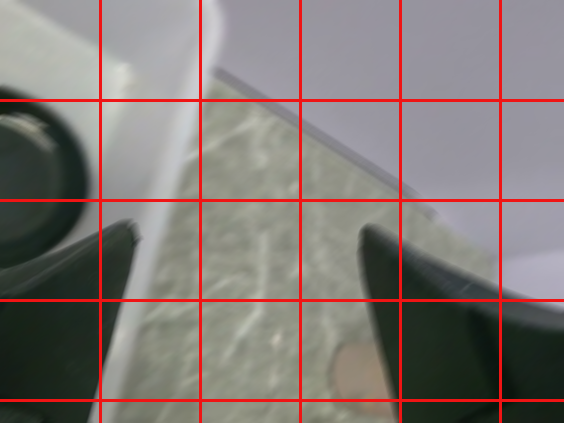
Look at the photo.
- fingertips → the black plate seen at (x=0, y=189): 25.2 cm
